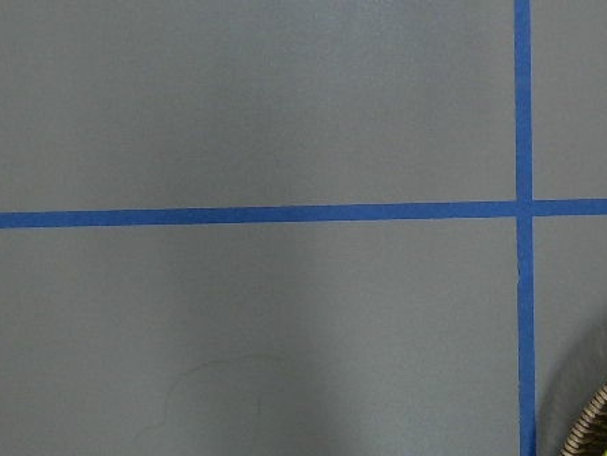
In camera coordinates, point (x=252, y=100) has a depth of 40 centimetres.
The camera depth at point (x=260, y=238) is 40 centimetres.
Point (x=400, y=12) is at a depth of 39 centimetres.
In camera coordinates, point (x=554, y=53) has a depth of 38 centimetres.
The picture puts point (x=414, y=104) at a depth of 39 centimetres.
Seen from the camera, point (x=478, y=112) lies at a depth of 39 centimetres.
